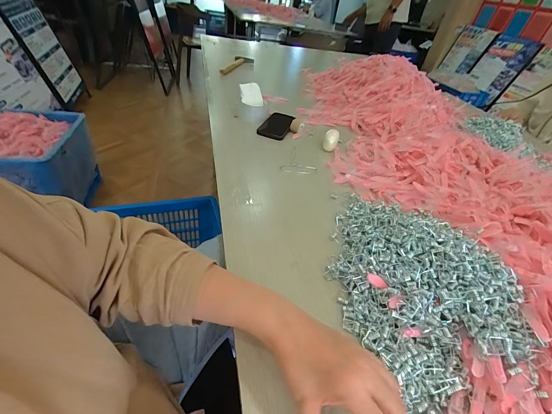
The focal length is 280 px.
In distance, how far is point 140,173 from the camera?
1534 mm

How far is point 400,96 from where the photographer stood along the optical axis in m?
0.936

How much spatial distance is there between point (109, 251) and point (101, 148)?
160.8 centimetres

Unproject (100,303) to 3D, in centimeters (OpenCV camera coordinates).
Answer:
(-17.9, 9.9, 28.2)

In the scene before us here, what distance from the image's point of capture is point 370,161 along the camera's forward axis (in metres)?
0.681

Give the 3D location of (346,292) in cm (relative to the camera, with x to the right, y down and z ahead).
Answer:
(9.9, 11.9, 38.7)

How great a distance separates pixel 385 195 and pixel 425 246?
197mm

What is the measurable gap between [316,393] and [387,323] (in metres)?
0.149

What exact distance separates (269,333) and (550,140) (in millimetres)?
1487

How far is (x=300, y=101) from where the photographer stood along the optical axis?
37.36 inches

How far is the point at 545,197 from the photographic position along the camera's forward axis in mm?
533

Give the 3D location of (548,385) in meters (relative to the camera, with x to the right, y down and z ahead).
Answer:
(0.292, 0.192, 0.296)

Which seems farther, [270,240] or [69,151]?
[69,151]

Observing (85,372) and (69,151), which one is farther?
(69,151)

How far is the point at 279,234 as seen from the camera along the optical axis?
46.7 centimetres

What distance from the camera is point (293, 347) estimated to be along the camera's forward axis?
0.832 feet

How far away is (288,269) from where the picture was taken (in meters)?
0.410

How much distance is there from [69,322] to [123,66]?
109.54 inches

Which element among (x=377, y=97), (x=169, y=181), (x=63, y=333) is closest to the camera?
(x=63, y=333)

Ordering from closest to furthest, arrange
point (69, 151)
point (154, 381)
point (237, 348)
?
point (237, 348) < point (154, 381) < point (69, 151)

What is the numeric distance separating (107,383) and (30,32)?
2.165 meters

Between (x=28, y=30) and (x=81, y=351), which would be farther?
(x=28, y=30)

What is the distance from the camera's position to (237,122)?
0.743 m
